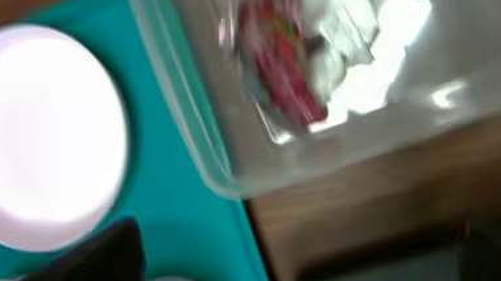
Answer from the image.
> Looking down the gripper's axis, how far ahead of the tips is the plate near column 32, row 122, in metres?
0.246m
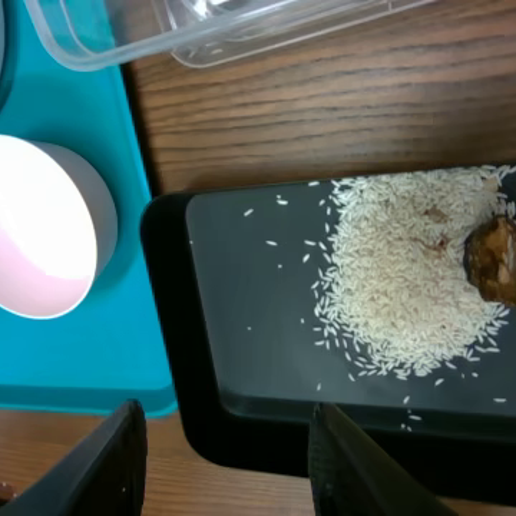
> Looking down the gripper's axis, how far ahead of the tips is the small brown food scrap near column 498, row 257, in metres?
0.133m
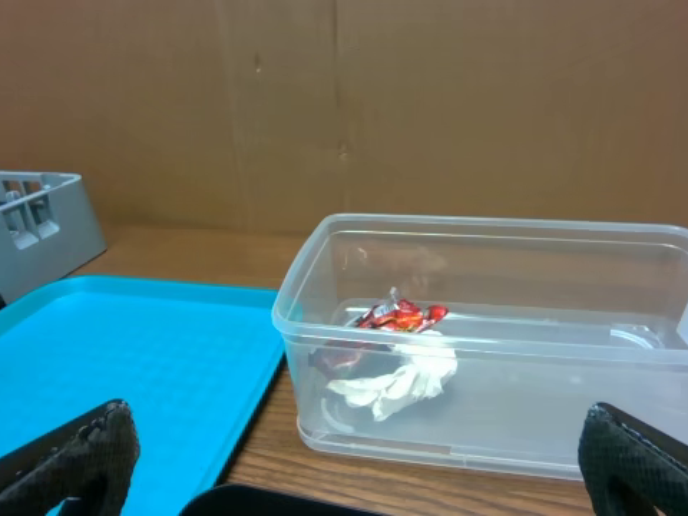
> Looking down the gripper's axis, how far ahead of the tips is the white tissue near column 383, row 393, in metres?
0.156m
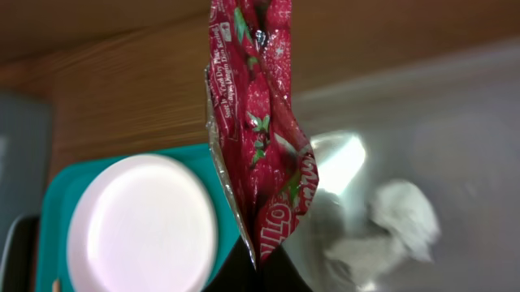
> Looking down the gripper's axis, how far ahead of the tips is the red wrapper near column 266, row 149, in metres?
0.018m
